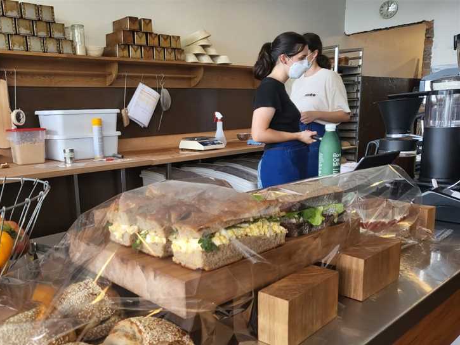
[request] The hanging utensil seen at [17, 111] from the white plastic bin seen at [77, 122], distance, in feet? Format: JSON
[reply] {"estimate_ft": 1.0}
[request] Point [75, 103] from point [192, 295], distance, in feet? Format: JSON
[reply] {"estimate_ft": 8.3}
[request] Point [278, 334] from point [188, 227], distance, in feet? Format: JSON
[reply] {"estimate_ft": 0.9}
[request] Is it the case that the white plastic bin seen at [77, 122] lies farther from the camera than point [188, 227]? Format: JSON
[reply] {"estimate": true}
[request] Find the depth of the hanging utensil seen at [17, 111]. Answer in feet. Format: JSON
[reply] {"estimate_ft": 10.1}
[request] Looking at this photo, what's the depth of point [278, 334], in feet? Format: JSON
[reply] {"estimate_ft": 3.8}
